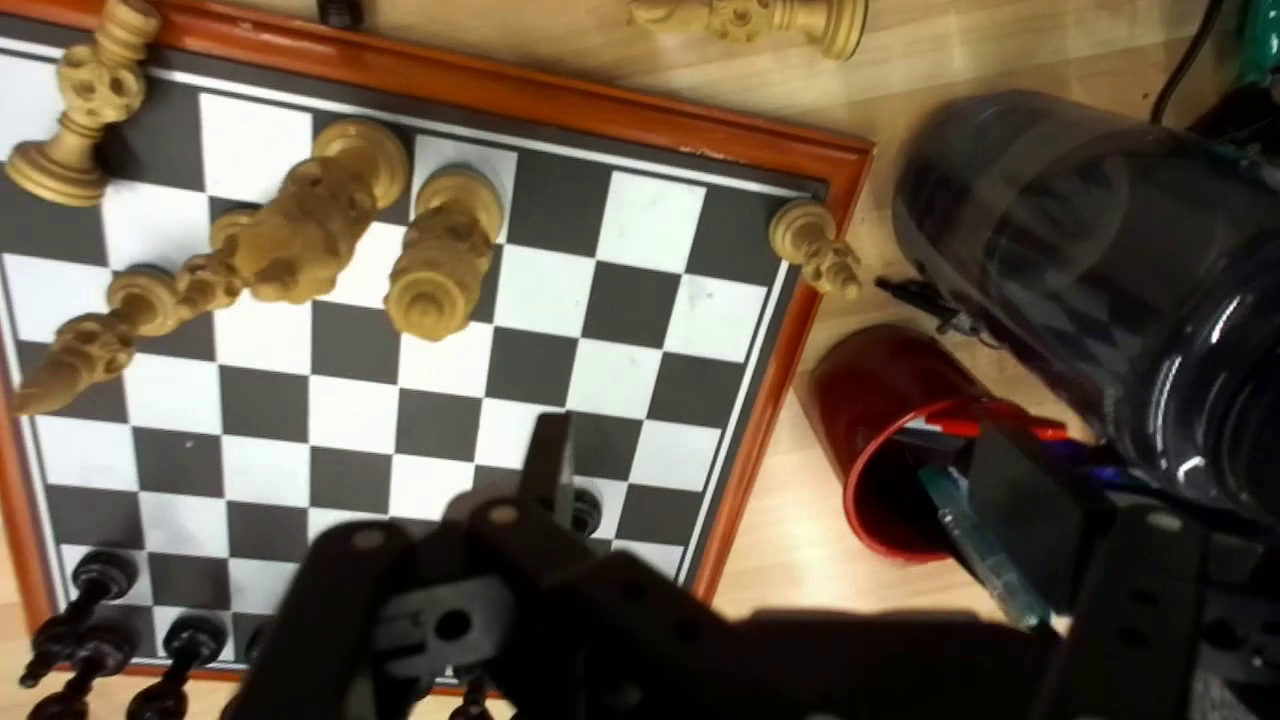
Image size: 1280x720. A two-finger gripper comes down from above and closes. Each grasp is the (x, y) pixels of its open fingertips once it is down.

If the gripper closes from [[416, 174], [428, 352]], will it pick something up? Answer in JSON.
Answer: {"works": true}

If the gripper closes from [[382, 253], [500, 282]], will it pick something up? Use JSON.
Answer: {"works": true}

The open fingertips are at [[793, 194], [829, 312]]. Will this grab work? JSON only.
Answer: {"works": true}

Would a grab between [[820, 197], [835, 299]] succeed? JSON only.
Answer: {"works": true}

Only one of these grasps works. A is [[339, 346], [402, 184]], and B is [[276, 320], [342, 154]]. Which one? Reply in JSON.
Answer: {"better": "B", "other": "slips"}

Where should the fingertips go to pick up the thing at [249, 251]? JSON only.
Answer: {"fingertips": [[243, 156], [363, 316]]}

